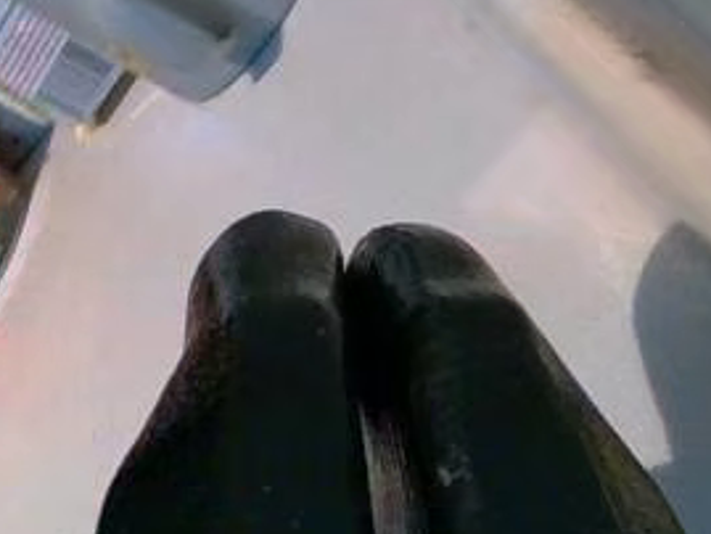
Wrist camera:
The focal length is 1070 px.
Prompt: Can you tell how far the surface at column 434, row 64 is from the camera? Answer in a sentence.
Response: I'd estimate 23.5 centimetres.

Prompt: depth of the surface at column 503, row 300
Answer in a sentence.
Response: It's 8.2 centimetres away.

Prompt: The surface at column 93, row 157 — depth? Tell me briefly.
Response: 42.7 centimetres or so.

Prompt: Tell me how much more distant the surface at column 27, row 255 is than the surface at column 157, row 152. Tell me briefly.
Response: Something like 7.3 centimetres.

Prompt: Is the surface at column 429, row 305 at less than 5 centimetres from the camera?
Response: no

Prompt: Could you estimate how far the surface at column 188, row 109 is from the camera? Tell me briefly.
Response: 36.0 centimetres from the camera.

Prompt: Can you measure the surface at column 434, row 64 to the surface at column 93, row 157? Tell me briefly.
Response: Just about 22.8 centimetres.

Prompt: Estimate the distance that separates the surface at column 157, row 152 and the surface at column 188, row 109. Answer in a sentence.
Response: The distance is about 1.9 centimetres.

